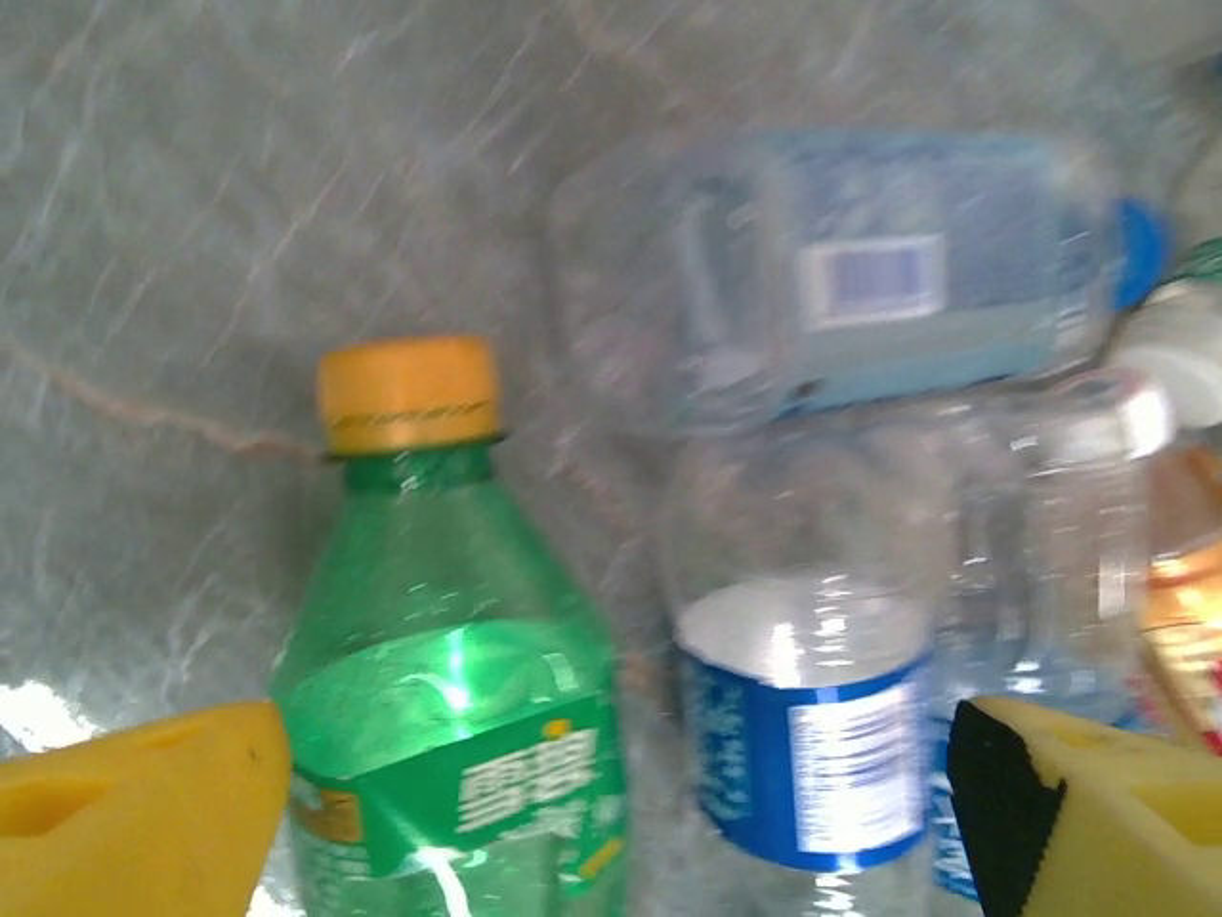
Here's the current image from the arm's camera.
### To push the orange cap at pixel <401, 392> out of the shot without it ever being centred, should the camera turn left or right?
Right

### Which side edge of the image, left or right, would the blue cap at pixel <1142, 228> reach first if pushed sideways along the shortest route out?
Right

### If image x increased to the left instead, would the x of the orange cap at pixel <401, 392> minus the x of the blue cap at pixel <1142, 228> be positive or negative?
Positive

### Suppose someone stood far beyond both objects, looking straight back toward the camera. Which would be nearer to them, the green plastic bottle at pixel <443, 682> or the blue cap at pixel <1142, 228>?
The blue cap

